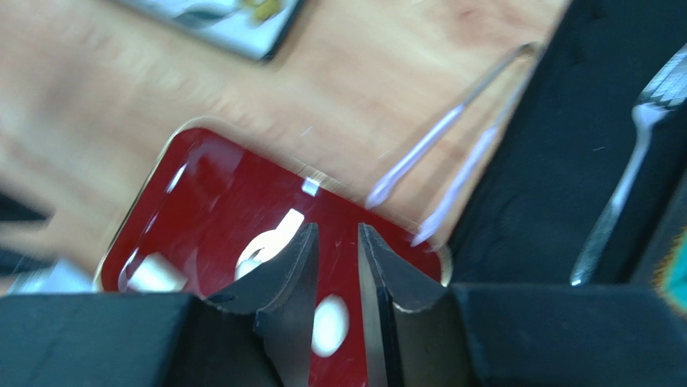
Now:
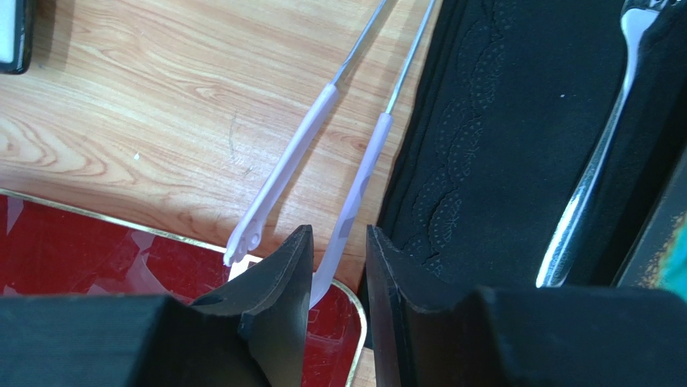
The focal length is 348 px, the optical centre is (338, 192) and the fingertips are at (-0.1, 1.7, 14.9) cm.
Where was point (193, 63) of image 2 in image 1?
[362, 85]
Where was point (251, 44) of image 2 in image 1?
[401, 82]
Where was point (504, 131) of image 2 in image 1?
[558, 162]
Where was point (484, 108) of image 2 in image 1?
[547, 145]
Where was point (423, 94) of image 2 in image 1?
[508, 131]
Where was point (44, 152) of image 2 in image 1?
[243, 116]
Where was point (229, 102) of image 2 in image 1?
[377, 112]
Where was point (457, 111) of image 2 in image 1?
[529, 145]
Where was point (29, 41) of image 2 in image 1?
[277, 46]
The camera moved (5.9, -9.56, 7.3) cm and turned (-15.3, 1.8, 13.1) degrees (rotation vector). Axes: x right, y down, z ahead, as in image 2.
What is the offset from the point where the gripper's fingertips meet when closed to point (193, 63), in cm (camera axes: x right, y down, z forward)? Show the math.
Match in image 1: (362, 85)
Lens distortion: small
With the camera's turn undone = (362, 85) rotated by (15.3, -1.8, -13.1) degrees = (314, -30)
Disparity in x = 314 - 193 = 121 px
Pixels from centre = 314 - 338 = -24 px
Depth = (focal length · move right - pixels from centre · move ahead) / disparity = (348 · 5.9 - (-24) · 7.3) / 121 = (2053.2 - (-175.2)) / 121 = 2228.4 / 121 = 18.4 cm
Right of the camera = (x - centre x) · depth / focal length = (193 - 338) · 18.4 / 348 = -7.7 cm
Down from the camera = (y - centre y) · depth / focal length = (63 - 192) · 18.4 / 348 = -6.8 cm
Offset = (right, down, depth) - fingertips = (-7.7, -6.8, 18.4) - (-0.1, 1.7, 14.9) = (-7.6, -8.5, 3.5) cm
If I closed now, would that point be between the fingertips? no
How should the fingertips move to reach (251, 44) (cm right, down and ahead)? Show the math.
Match in image 1: (401, 82)
Lens distortion: small
With the camera's turn undone = (401, 82) rotated by (15.3, -1.8, -13.1) degrees = (356, -44)
Disparity in x = 356 - 251 = 105 px
Pixels from centre = 356 - 338 = 18 px
Depth = (focal length · move right - pixels from centre · move ahead) / disparity = (348 · 5.9 - 18 · 7.3) / 105 = (2053.2 - 131.4) / 105 = 1921.8 / 105 = 18.3 cm
Right of the camera = (x - centre x) · depth / focal length = (251 - 338) · 18.3 / 348 = -4.6 cm
Down from the camera = (y - centre y) · depth / focal length = (44 - 192) · 18.3 / 348 = -7.8 cm
Offset = (right, down, depth) - fingertips = (-4.6, -7.8, 18.3) - (-0.1, 1.7, 14.9) = (-4.5, -9.5, 3.4) cm
If I closed now, would that point be between the fingertips? no
